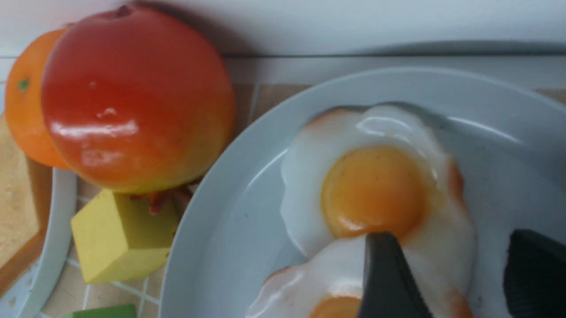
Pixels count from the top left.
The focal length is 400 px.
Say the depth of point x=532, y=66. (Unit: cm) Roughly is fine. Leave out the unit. 12
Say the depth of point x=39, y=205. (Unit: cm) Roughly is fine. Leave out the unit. 26
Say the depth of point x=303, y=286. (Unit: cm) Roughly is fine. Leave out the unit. 15
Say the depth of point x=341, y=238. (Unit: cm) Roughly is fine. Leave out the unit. 15
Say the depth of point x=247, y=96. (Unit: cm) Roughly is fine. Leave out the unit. 19
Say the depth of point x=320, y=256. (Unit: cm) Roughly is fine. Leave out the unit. 15
